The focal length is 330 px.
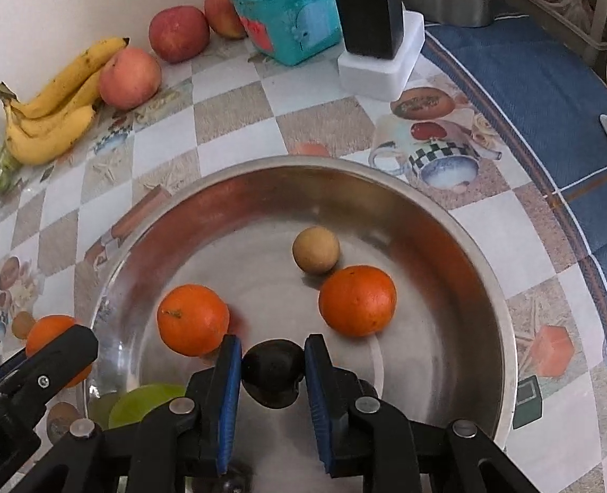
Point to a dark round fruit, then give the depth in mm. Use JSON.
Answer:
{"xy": [272, 372], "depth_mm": 108}

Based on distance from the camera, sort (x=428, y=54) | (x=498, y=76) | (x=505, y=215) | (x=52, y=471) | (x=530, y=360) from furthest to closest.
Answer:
(x=428, y=54)
(x=498, y=76)
(x=505, y=215)
(x=530, y=360)
(x=52, y=471)

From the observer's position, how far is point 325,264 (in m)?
0.17

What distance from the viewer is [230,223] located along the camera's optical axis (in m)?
0.20

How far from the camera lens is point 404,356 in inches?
6.10

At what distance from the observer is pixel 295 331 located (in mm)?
173

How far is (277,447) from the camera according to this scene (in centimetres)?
14.7

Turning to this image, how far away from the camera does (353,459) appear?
6.2 centimetres

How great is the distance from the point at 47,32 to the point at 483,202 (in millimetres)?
543

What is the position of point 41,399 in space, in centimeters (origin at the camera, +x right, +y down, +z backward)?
(-9.4, 5.6, -8.0)

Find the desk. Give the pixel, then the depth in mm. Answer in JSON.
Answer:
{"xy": [228, 107], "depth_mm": 261}

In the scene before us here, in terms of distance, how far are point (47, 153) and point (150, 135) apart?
6.60 inches

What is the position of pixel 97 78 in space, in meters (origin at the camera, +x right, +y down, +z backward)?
(-0.242, -0.210, -0.299)

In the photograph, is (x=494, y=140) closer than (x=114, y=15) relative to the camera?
Yes

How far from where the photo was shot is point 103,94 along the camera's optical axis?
276mm

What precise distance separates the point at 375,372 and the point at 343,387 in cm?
7.6

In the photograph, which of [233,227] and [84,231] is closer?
[233,227]

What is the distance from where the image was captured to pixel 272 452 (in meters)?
0.15

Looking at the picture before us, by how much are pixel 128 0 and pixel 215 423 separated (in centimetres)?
47.9
